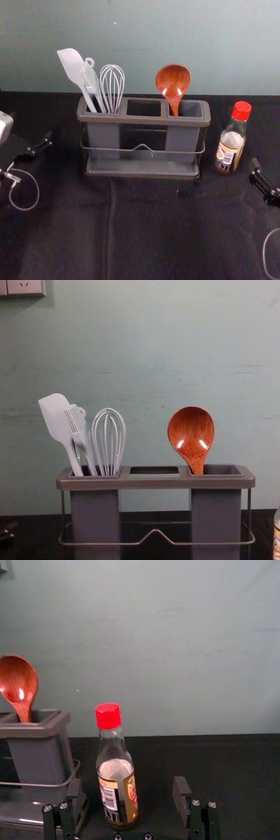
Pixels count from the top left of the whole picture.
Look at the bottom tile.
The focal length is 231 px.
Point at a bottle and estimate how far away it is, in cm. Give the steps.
Location: (117, 776)
Edge pixels: (104, 703), (125, 827)
Size in the image = √((125 - 104)² + (827 - 703)²) = 126 px
Actual size ≈ 16.4 cm
Distance = focal length · actual size / size in the image = 231 · 16.4 / 126 = 30.1 cm
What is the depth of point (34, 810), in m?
0.34
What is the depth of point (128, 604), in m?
0.74
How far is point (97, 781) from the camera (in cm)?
41.1
